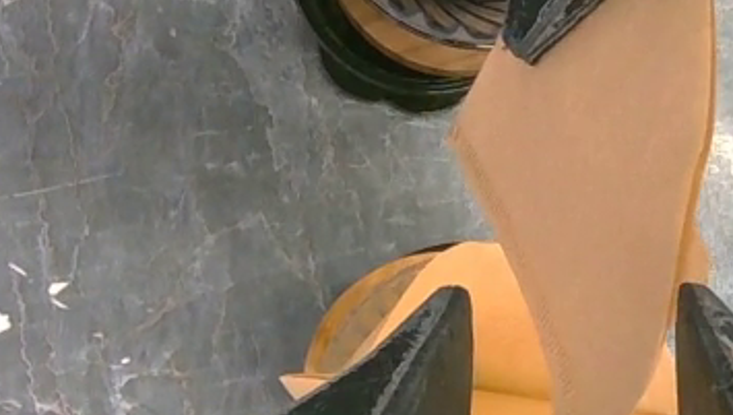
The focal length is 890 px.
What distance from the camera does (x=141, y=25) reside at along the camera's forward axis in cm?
43.5

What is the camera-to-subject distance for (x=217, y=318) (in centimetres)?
42.7

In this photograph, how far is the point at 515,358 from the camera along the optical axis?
304 millimetres

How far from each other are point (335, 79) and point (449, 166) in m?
0.07

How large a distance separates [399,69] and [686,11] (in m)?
0.20

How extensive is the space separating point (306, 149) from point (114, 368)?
0.13 m

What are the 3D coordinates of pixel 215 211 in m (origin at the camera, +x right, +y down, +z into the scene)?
(-0.065, 0.002, 0.431)

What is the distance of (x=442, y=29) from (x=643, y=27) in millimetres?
124

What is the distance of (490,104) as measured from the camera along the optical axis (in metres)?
0.23

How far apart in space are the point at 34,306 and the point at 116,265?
0.04 metres

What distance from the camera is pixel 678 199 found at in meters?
0.16

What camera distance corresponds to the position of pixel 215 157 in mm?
432

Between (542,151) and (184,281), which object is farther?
(184,281)

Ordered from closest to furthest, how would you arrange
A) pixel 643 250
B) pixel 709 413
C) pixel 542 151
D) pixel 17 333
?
pixel 709 413, pixel 643 250, pixel 542 151, pixel 17 333

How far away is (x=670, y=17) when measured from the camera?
0.538 feet

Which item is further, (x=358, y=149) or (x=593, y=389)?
(x=358, y=149)

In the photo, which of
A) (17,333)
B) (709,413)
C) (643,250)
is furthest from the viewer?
(17,333)

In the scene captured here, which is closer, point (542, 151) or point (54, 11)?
point (542, 151)

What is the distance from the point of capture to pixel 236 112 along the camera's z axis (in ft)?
1.42

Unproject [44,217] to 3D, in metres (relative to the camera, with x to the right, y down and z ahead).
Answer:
(-0.134, 0.004, 0.428)

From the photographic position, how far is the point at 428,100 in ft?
1.40

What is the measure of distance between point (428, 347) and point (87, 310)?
13.29 inches

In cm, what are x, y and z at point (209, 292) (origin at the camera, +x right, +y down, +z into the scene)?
(-6.7, 3.8, 42.8)
